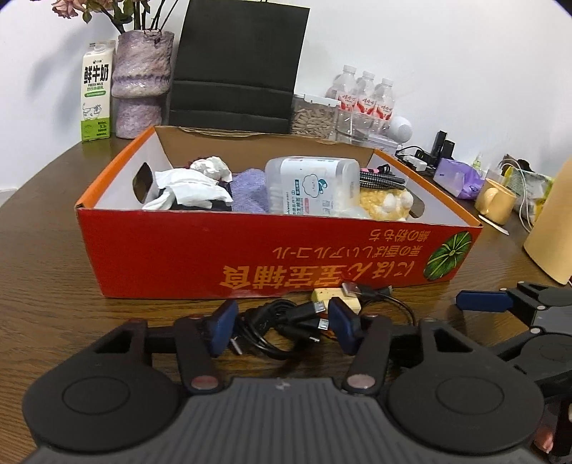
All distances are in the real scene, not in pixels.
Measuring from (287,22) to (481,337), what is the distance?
615 millimetres

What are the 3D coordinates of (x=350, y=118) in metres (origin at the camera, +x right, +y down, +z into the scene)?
(0.162, -0.293, 0.591)

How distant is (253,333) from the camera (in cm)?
15.0

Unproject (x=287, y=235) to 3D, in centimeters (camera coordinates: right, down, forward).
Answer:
(0.2, -0.2, 15.6)

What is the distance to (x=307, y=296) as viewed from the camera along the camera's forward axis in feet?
0.642

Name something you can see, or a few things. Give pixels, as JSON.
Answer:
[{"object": "table", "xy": [53, 271]}]

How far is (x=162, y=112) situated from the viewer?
0.511m

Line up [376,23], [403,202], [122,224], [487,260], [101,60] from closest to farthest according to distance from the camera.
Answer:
[122,224] → [403,202] → [487,260] → [101,60] → [376,23]

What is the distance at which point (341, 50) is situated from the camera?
1.863ft

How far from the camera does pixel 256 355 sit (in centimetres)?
15.1

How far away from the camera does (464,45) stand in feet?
1.887

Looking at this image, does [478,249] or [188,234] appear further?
[478,249]

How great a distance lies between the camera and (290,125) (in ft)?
1.860

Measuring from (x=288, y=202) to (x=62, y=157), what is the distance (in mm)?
462

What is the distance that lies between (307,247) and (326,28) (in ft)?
2.176

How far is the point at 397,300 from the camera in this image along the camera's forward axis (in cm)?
20.7

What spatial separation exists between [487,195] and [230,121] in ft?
1.904

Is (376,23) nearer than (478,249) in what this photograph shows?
No
